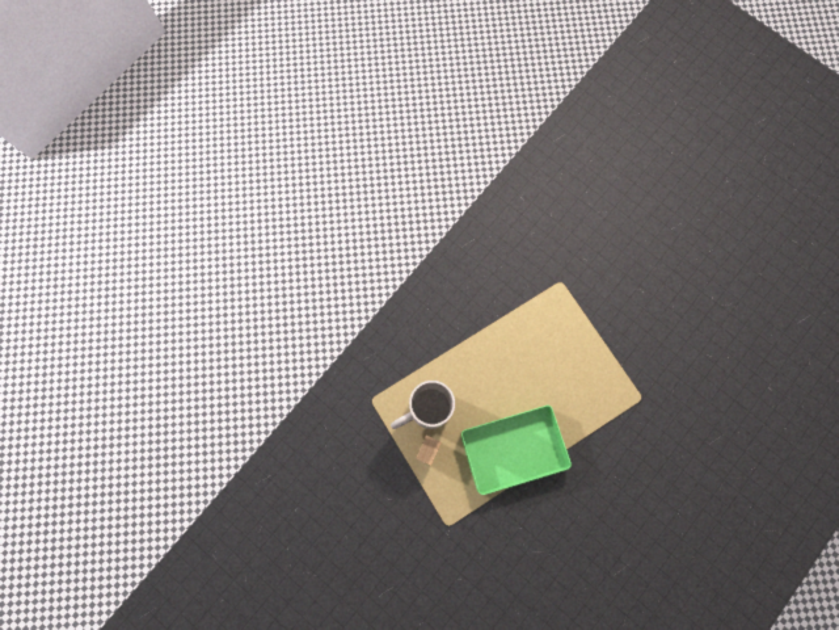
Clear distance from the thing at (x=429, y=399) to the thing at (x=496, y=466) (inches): 1.1 in
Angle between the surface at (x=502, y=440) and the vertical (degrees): 90 degrees
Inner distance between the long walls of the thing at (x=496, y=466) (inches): 3.9 in
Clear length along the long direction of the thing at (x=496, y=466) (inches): 5.8 in
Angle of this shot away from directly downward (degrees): 12 degrees
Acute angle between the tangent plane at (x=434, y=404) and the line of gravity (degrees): 90 degrees
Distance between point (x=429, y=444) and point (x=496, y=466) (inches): 4.7 in
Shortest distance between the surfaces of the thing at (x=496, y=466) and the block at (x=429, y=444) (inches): 1.3 in
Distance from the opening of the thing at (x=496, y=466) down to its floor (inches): 1.2 in
